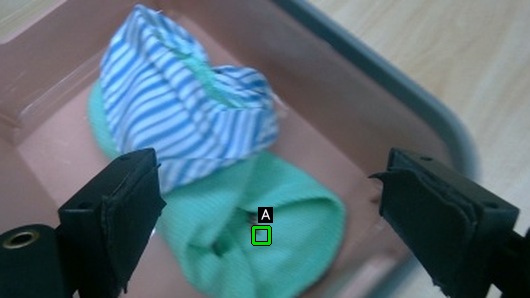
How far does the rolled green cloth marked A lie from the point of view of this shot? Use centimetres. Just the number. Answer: 20.4
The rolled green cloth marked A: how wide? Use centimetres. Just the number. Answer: 10.0
